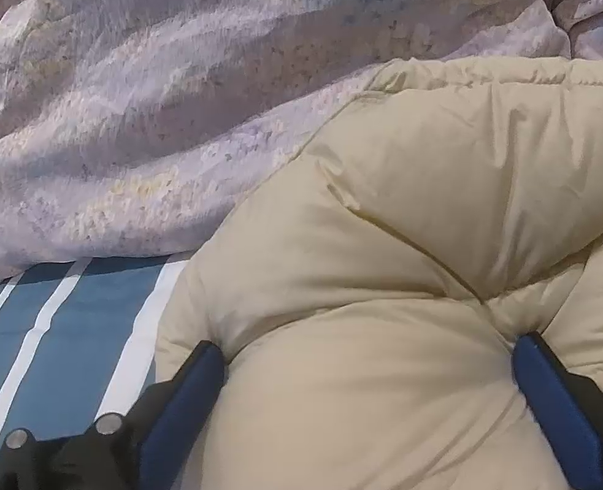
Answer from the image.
Query: I want to know how far pixel 298,32 is from the camera.
A: 19.3 centimeters
B: 9.0 centimeters
C: 1.9 centimeters
D: 4.2 centimeters
Result: A
Query: I want to know how far pixel 221,245 is from the camera.
A: 11.3 centimeters
B: 7.4 centimeters
Result: A
Query: I want to know how far the cream puffer jacket near 433,224 is from the camera.
A: 4.6 centimeters
B: 9.3 centimeters
Result: B
Query: I want to know how far the rumpled lilac floral duvet near 261,28 is from the camera.
A: 8.8 centimeters
B: 19.4 centimeters
Result: B
Query: I want to know how far pixel 298,369 is from the camera.
A: 3.1 centimeters
B: 14.7 centimeters
C: 8.7 centimeters
D: 5.2 centimeters
Result: C
Query: I want to know how far pixel 265,425 is from the camera.
A: 8.2 centimeters
B: 4.6 centimeters
C: 15.0 centimeters
Result: A
